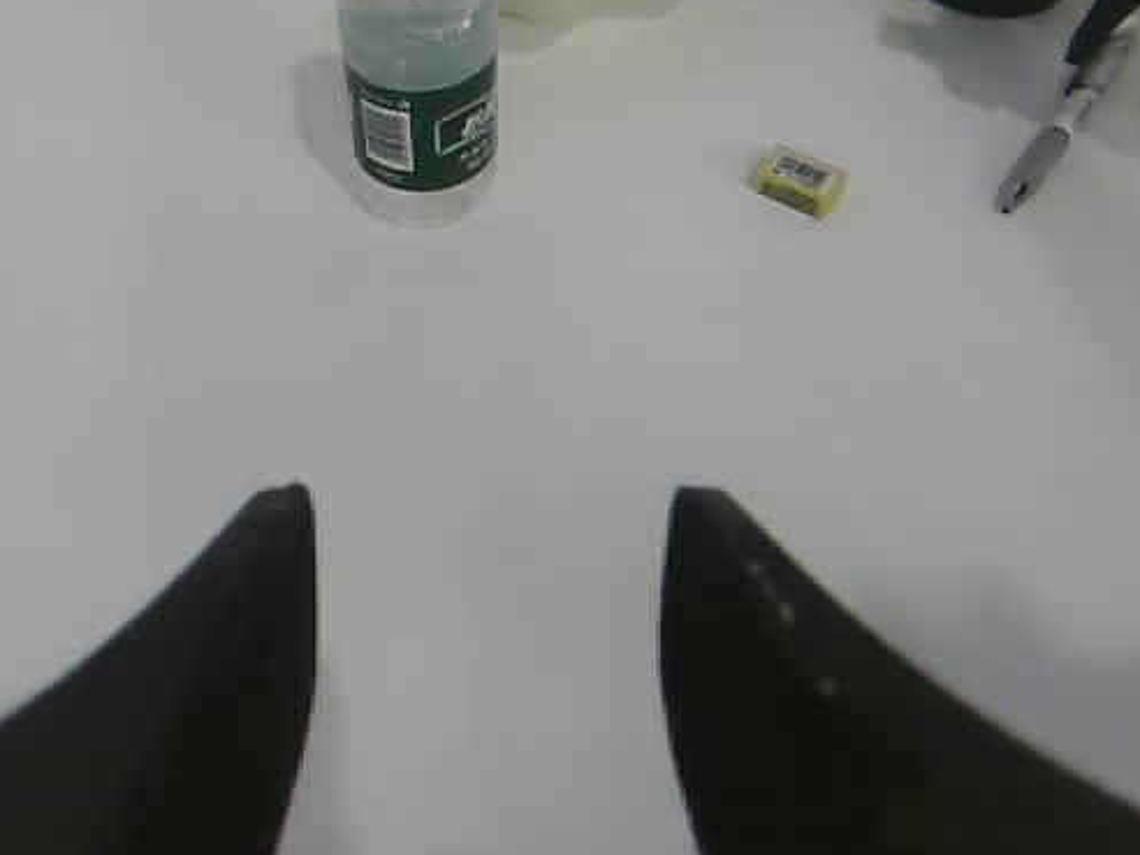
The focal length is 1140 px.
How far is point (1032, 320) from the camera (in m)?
0.435
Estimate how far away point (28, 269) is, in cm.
46.3
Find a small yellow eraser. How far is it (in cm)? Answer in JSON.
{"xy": [798, 179], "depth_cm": 47.2}
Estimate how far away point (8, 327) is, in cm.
44.4
